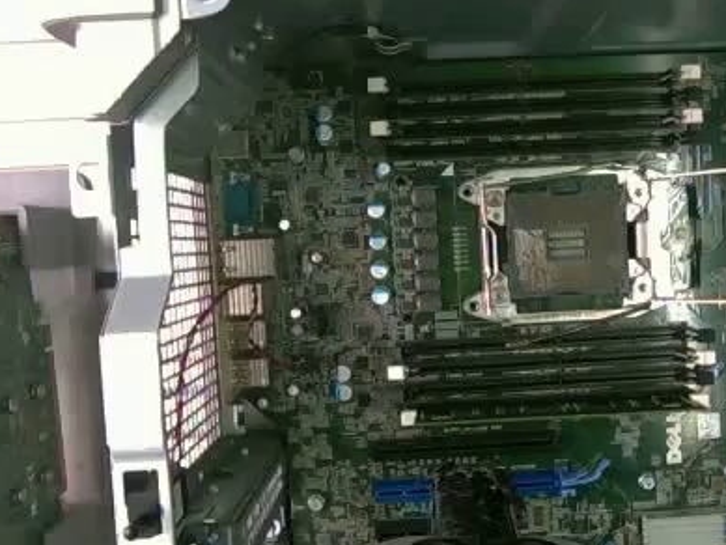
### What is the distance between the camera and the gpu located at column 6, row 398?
approximately 33.0 cm

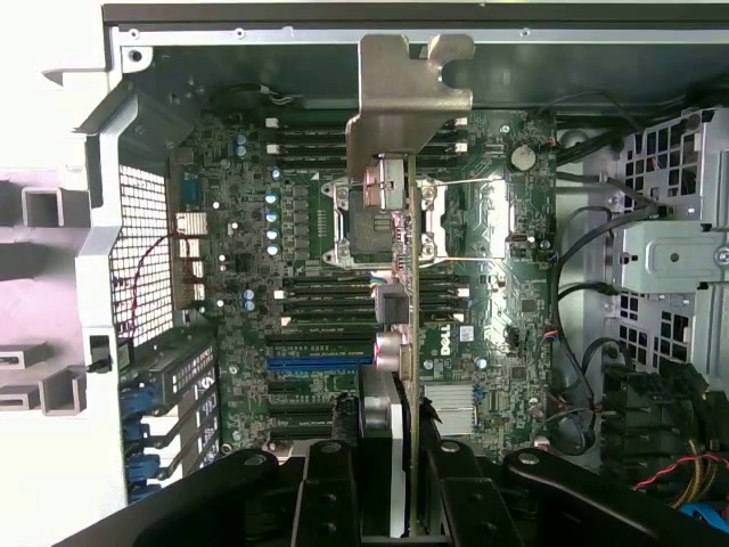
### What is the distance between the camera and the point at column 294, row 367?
approximately 37.6 cm

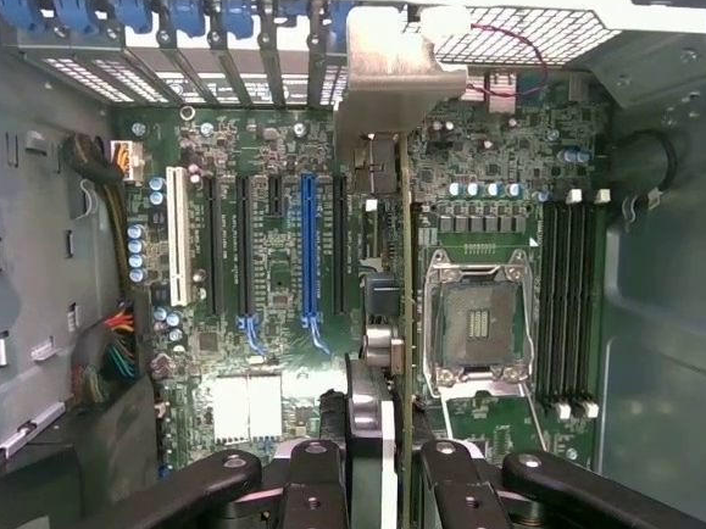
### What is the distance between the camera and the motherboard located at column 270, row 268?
approximately 31.3 cm

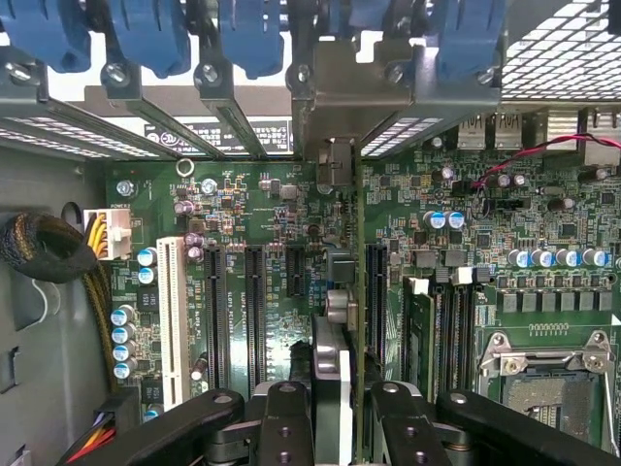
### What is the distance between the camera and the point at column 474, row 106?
approximately 8.8 cm

